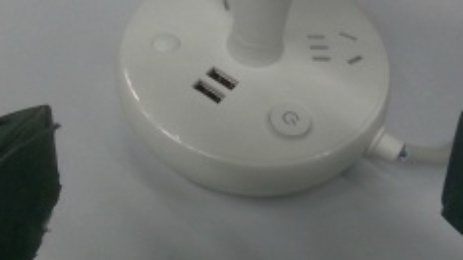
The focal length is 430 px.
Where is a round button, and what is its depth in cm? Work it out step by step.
Position in the image: (289, 118)
Edge pixels: (269, 120), (310, 120)
Span in the image = 310 − 269 = 41 px
Physical span ≈ 1.6 cm
Depth = focal length × physical span ÷ span in the image = 430 × 1.6 ÷ 41 = 16.8 cm
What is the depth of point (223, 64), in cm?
17.8
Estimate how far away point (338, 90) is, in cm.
17.2
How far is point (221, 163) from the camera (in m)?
0.155
